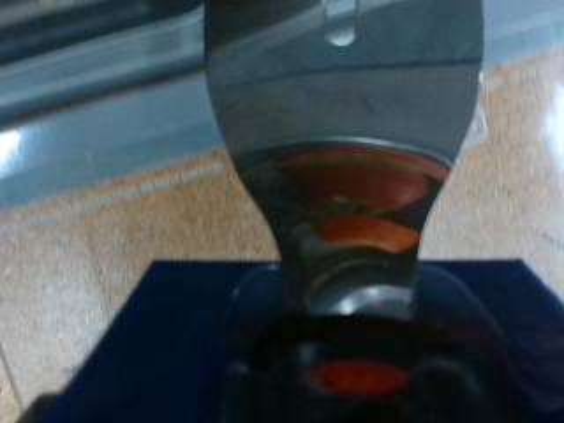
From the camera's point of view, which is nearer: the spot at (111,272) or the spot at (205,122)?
the spot at (205,122)
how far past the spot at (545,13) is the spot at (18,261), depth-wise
approximately 4.6cm
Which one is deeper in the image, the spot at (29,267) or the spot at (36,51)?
the spot at (29,267)
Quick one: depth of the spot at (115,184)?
approximately 22.9cm
